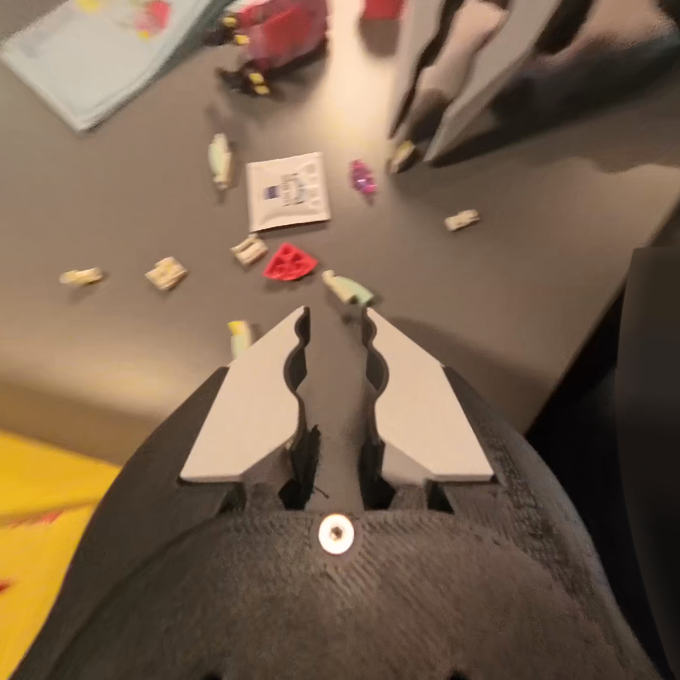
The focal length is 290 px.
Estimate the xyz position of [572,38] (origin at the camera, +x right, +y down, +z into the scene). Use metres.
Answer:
(0.130, -0.168, 0.160)

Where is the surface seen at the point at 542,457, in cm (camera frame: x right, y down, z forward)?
(15.2, 8.8, 21.5)

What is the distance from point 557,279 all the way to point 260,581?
0.666ft

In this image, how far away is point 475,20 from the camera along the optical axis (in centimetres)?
21.4

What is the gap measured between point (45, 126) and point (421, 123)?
0.931 ft

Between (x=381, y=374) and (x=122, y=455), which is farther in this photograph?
(x=122, y=455)

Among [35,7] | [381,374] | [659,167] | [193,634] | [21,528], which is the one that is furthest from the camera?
[35,7]

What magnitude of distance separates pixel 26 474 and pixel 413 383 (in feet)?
0.535

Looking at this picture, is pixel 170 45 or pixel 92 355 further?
pixel 170 45

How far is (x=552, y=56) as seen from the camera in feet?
0.664

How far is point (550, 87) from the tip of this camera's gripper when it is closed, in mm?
220

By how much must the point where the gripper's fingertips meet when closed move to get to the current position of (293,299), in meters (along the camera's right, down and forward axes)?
(-0.029, -0.010, 0.025)

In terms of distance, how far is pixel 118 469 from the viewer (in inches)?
6.14

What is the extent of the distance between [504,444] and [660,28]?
1.095 ft

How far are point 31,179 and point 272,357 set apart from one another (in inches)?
10.30

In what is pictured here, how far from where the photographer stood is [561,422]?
22.2 centimetres

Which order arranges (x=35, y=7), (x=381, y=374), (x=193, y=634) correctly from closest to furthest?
(x=193, y=634)
(x=381, y=374)
(x=35, y=7)

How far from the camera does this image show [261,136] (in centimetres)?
20.5

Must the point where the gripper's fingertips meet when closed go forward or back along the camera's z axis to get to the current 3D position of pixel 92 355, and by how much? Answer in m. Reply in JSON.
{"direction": "forward", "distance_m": 0.025}

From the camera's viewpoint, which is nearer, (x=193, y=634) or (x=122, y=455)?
(x=193, y=634)

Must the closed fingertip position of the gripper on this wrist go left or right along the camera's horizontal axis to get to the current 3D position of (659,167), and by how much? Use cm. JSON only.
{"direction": "right", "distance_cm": 20.1}

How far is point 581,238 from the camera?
174 millimetres

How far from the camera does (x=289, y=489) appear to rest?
6.04 inches

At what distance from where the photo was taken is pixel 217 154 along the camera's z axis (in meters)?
0.194

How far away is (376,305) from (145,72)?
0.258 metres

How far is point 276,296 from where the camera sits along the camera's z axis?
17.9 centimetres

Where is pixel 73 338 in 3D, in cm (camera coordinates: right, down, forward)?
(-16.8, -0.1, 18.0)
